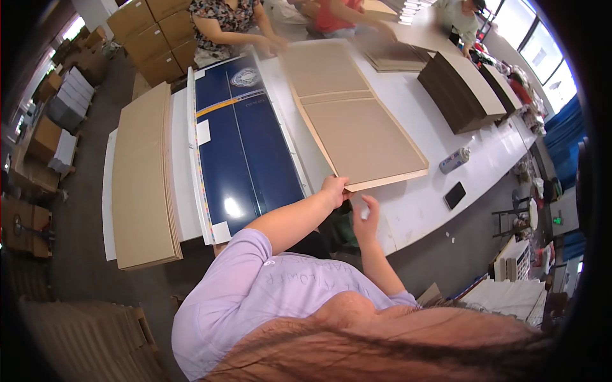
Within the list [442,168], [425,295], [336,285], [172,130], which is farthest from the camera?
[425,295]

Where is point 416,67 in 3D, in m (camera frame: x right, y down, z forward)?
(0.826, -0.811, 0.922)

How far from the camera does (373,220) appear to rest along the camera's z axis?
0.486 m

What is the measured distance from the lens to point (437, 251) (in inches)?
49.06

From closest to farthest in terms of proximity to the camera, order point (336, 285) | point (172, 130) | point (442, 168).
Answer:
point (336, 285) → point (442, 168) → point (172, 130)

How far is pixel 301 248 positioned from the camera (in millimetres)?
637

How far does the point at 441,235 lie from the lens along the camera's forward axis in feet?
4.013

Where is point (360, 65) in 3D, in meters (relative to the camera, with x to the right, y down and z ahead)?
(0.364, -0.672, 0.864)

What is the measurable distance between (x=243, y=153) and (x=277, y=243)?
1.472ft

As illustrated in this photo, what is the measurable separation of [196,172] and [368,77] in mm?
923

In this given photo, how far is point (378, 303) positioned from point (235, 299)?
226 mm

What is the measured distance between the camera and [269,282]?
0.271 meters

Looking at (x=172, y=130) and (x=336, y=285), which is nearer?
(x=336, y=285)

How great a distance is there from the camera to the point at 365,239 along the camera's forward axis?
0.486 m

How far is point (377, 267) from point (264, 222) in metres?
0.321

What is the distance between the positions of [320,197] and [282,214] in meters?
0.110

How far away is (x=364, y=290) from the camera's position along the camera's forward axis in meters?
0.289

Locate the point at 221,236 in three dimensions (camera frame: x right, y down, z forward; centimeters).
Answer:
(-25.5, 17.2, 65.0)

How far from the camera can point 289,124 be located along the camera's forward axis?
758mm

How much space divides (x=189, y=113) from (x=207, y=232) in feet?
1.772

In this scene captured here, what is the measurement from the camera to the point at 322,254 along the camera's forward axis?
0.648 m

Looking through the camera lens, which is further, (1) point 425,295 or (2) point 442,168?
(1) point 425,295
